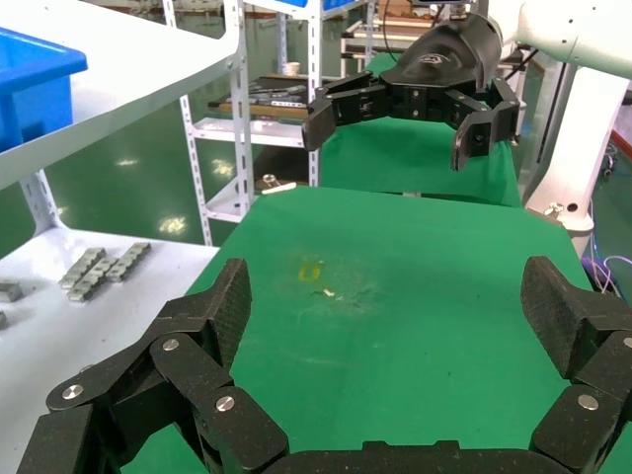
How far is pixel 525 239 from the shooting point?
0.738 metres

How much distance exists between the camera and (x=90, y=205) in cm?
245.9

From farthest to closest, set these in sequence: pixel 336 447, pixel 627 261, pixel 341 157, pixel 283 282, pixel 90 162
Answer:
pixel 90 162
pixel 627 261
pixel 341 157
pixel 283 282
pixel 336 447

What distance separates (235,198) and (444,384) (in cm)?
146.1

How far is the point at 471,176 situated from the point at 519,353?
927mm

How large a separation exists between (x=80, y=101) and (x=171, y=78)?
0.138m

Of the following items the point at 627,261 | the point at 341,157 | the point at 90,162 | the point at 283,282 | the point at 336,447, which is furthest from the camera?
the point at 90,162

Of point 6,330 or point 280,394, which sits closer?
point 280,394

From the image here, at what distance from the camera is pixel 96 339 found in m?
0.705

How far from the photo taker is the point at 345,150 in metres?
1.411

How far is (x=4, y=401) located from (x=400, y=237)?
0.622 meters

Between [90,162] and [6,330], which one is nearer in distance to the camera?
[6,330]

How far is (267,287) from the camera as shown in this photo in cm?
62.4

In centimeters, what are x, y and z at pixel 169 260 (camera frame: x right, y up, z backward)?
(-28.9, -4.6, -88.4)

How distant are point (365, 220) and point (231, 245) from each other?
0.245m

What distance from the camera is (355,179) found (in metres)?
1.451

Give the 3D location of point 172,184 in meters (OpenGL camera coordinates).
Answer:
(-0.854, 0.317, -2.669)

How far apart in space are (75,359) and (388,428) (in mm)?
492

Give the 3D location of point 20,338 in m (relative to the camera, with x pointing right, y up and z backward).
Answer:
(-0.459, -0.158, -0.707)

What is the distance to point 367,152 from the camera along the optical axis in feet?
4.575

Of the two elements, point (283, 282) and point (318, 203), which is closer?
point (283, 282)

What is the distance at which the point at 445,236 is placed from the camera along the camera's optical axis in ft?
2.446

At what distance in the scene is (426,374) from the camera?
0.493 metres
